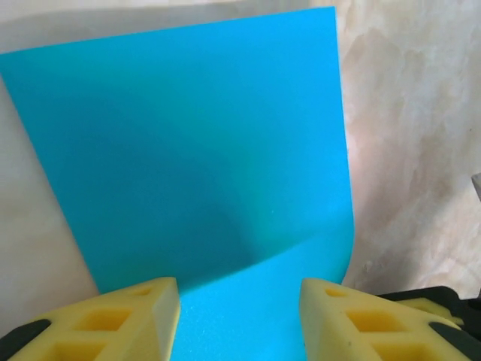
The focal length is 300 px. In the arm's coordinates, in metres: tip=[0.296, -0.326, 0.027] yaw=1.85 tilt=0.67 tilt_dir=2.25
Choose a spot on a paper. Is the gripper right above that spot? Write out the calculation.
Paper: pixel (203, 150)
Where the gripper would land: (218, 275)
Gap right in the image ≈ -0.005 m
Gap up in the image ≈ 0.043 m
Image right, in the arm's axes = (cos(yaw), sin(yaw)) = (cos(1.85), sin(1.85)) = (-0.276, 0.961)
Image up, in the arm's axes = (-sin(yaw), cos(yaw)) = (-0.961, -0.276)
Move = gap right × image right + gap up × image up = -0.005 × (-0.276, 0.961) + 0.043 × (-0.961, -0.276) = (-0.040, -0.017) m
Target = tip + move = (0.296, -0.326) + (-0.040, -0.017) = (0.256, -0.343) m
Length of the move = √((-0.040)² + (-0.017)²) = 0.043 m
Lined up (within 0.02 m)? 0.043 ≥ 0.02, so no
